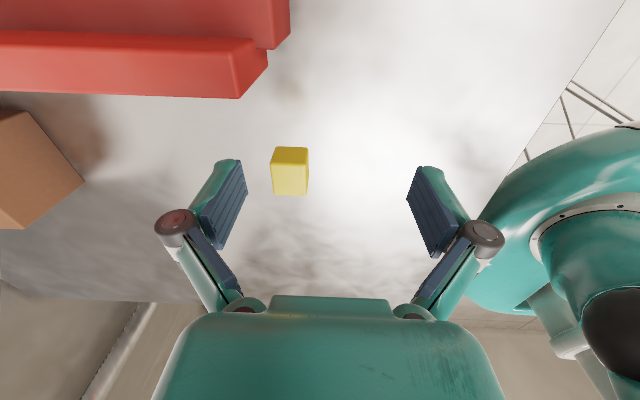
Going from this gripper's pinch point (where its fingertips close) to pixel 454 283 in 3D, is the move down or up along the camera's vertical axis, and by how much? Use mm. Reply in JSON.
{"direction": "down", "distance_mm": 41}

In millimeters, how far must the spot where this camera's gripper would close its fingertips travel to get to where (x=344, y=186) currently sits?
114

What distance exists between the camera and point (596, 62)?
927mm

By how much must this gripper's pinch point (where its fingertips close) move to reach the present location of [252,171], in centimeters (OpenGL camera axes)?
(-7.4, 1.7, -10.4)

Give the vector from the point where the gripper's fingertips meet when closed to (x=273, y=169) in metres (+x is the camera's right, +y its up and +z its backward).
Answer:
(-0.032, 0.006, -0.002)

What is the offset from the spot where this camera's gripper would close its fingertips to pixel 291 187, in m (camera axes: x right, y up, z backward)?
(-0.023, -0.004, -0.011)

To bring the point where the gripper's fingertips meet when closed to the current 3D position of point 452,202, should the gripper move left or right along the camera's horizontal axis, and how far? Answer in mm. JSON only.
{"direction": "right", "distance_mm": 55}

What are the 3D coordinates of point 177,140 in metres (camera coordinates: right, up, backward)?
(-0.134, 0.056, -0.219)

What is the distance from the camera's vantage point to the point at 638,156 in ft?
0.990

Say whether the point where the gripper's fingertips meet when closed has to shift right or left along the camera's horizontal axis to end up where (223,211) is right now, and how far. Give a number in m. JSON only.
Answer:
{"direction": "left", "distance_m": 0.050}

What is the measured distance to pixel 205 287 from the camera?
7.9 centimetres

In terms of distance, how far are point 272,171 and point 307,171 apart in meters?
0.022

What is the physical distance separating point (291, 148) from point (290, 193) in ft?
0.094

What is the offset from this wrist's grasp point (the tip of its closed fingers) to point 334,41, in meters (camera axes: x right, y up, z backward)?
(0.006, 0.099, -0.027)

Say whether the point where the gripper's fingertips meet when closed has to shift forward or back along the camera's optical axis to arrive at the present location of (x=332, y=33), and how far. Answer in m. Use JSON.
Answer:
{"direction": "forward", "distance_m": 0.024}

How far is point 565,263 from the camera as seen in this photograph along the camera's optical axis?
318 millimetres

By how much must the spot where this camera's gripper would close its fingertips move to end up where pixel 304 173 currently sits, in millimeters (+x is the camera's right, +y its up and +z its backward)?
(-14, 4, -3)

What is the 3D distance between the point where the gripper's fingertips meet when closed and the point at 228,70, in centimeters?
7.2

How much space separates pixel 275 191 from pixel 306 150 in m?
0.033

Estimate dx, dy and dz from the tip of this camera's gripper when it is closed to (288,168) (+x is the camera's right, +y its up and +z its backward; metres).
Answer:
(-0.023, 0.006, -0.001)
